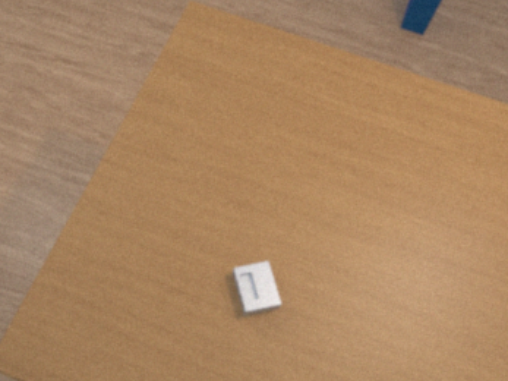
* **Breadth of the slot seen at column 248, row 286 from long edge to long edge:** 0.8 inches
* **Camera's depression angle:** 59 deg
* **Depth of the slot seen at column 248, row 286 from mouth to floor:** 0.3 inches
